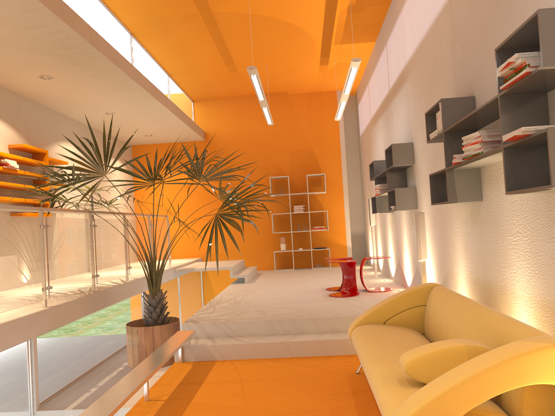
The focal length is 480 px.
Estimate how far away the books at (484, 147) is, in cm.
301.1
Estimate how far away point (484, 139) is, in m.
3.006
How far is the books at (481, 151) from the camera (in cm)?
301.9
